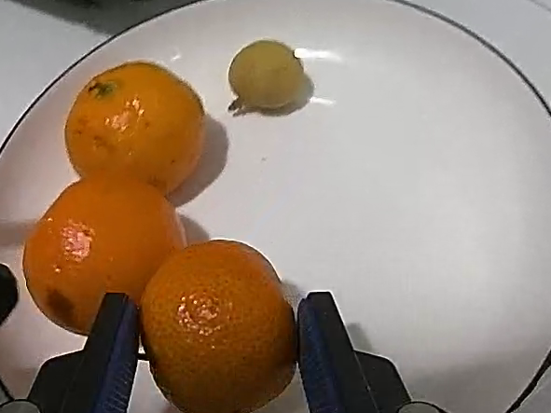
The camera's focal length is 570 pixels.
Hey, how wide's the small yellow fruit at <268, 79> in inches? 1.0 inches
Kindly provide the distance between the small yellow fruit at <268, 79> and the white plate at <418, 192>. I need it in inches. 2.4 inches
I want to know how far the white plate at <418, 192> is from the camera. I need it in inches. 6.7 inches
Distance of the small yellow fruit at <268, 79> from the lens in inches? 7.4 inches
